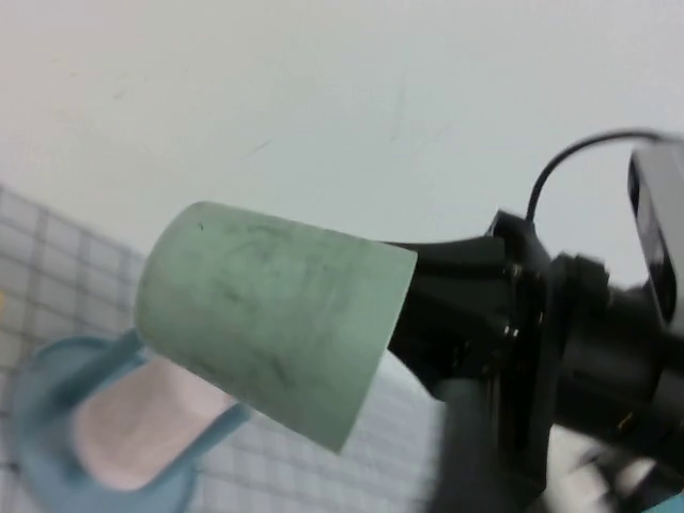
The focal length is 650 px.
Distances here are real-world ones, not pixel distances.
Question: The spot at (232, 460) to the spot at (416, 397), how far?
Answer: 47.7 cm.

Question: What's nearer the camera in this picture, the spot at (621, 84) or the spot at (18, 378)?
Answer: The spot at (18, 378).

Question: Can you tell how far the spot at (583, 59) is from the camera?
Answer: 68.7 cm.

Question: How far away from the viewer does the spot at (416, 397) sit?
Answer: 111.3 cm.

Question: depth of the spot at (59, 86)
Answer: 60.1 cm.

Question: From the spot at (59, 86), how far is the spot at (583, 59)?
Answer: 52.0 cm.

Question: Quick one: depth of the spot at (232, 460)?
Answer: 70.2 cm.

